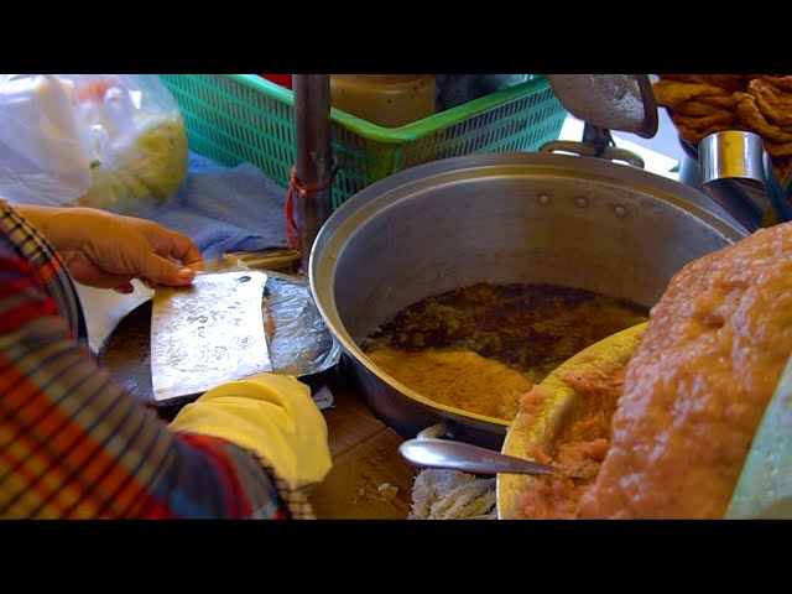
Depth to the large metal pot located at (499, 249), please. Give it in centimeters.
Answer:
127.8 centimeters
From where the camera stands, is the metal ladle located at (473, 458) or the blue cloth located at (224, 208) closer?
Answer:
the metal ladle
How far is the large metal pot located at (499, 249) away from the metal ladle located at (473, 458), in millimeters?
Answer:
519 millimeters
